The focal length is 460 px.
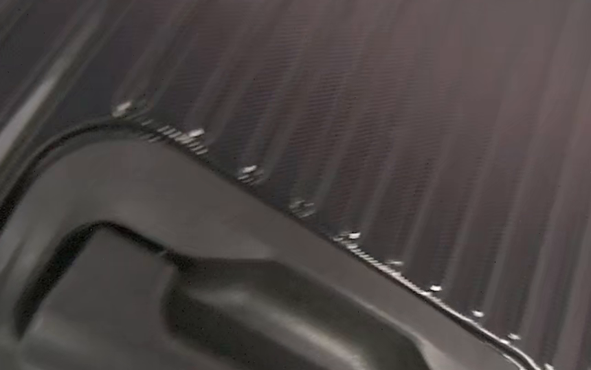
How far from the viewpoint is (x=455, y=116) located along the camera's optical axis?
18.6 centimetres

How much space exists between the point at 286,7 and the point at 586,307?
17.2cm

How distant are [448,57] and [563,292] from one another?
106mm

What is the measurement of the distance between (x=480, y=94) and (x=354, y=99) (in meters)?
0.062

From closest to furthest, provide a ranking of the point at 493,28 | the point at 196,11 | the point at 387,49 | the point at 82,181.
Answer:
the point at 82,181 → the point at 196,11 → the point at 387,49 → the point at 493,28

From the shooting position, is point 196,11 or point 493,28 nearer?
point 196,11

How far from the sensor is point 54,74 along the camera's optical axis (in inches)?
5.58

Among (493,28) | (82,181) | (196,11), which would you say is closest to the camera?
(82,181)

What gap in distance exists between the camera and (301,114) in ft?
0.529

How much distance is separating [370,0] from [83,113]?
0.113 metres

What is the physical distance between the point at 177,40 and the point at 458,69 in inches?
4.44

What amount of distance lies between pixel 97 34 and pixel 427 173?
0.118m

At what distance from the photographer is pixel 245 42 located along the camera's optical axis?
0.535ft

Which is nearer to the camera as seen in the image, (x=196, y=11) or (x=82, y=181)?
(x=82, y=181)

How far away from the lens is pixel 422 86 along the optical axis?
18.4 cm

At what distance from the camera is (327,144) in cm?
16.1

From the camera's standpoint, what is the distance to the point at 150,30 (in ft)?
0.505

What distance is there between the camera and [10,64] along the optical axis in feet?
0.456

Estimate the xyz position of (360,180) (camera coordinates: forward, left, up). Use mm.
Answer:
(161, -23, 1)

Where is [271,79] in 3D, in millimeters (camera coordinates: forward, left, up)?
(162, 7, 33)

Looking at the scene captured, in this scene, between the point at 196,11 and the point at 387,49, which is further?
the point at 387,49

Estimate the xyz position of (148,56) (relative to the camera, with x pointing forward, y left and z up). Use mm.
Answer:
(151, 45, 36)

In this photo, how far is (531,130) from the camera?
202mm
